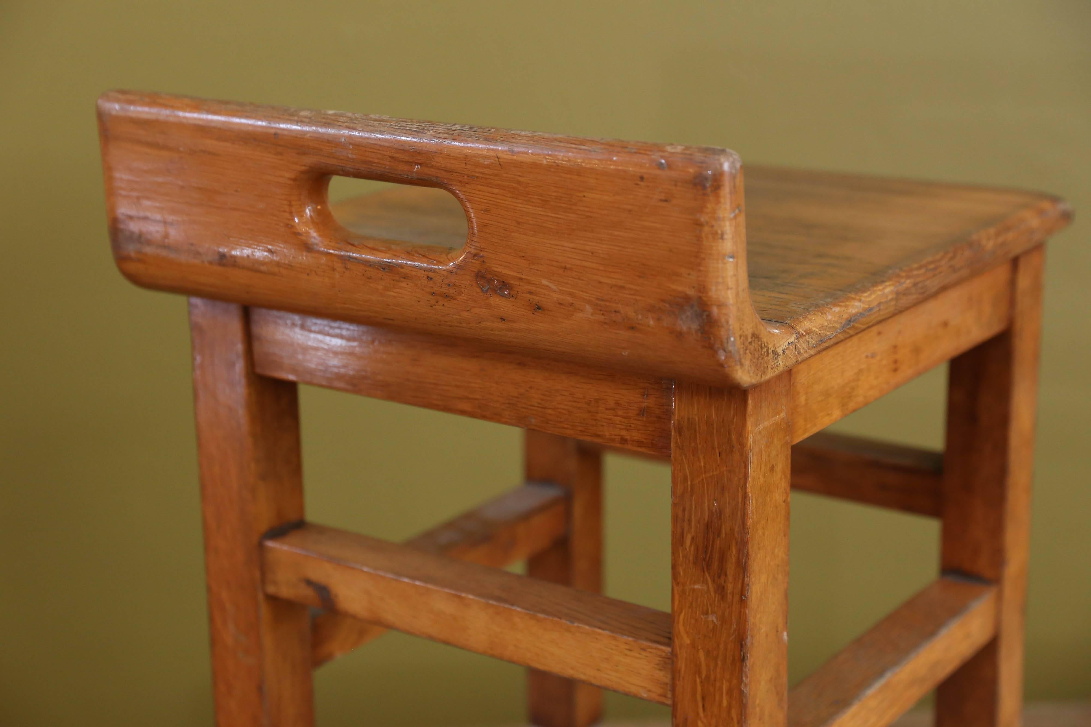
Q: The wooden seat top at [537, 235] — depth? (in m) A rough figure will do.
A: Roughly 0.87 m from the viewpoint.
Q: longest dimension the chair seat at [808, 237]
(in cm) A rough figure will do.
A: close to 38 cm
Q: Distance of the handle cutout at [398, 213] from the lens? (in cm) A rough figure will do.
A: 111 cm, roughly.
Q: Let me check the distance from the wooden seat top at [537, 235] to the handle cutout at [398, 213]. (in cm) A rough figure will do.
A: roughly 26 cm
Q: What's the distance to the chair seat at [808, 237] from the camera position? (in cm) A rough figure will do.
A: It's about 105 cm away.
